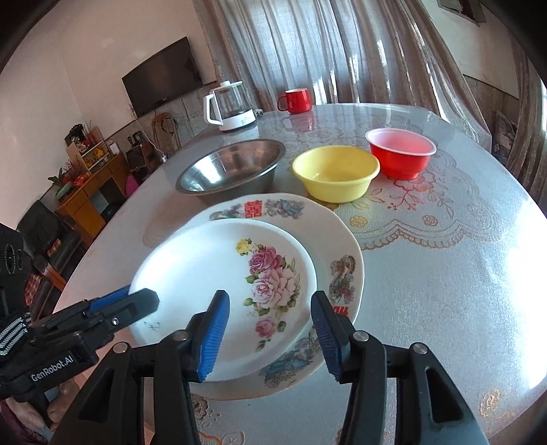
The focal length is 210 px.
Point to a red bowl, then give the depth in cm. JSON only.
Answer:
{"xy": [400, 154], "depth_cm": 22.0}

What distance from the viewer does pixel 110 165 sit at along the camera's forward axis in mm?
2098

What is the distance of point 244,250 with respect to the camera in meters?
0.177

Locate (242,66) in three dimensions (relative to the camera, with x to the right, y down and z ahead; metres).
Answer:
(-0.229, -1.508, 1.372)

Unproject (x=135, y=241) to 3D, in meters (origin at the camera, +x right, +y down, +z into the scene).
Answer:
(-0.227, 0.004, 0.308)

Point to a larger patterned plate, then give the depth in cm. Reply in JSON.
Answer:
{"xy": [342, 246], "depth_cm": 16.0}

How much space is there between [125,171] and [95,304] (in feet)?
10.007

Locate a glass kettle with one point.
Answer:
(232, 106)

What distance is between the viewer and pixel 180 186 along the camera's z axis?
11.24 inches

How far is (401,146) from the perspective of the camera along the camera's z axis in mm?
275

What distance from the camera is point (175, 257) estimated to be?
17.9cm

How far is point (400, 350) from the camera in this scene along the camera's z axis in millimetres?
68

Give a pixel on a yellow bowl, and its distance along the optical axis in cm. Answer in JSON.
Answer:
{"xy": [335, 171], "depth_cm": 29.2}

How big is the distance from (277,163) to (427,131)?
0.463 m

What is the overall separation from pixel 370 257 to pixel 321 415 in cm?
14.5

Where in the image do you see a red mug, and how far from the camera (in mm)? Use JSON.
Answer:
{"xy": [296, 101], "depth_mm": 604}

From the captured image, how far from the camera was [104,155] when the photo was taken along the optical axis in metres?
2.180

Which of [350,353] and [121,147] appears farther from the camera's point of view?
[121,147]

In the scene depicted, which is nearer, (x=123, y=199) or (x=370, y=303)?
(x=370, y=303)

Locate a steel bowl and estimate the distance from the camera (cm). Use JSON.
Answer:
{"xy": [232, 164], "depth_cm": 33.6}

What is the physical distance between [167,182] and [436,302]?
0.546 m

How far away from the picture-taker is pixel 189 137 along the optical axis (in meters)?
2.029

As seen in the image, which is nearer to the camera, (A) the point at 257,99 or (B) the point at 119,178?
(A) the point at 257,99
